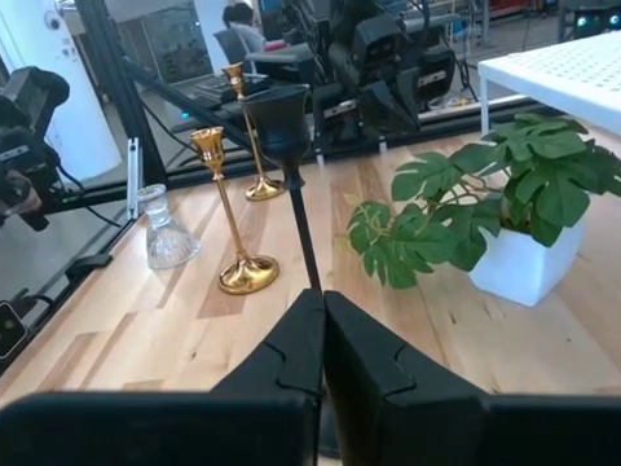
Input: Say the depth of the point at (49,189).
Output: about 78.1 centimetres
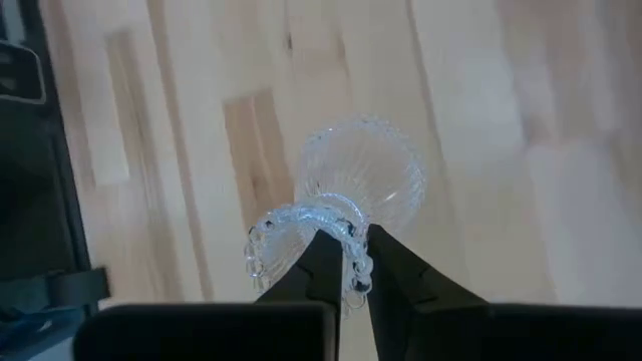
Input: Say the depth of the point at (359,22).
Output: about 19.6 centimetres
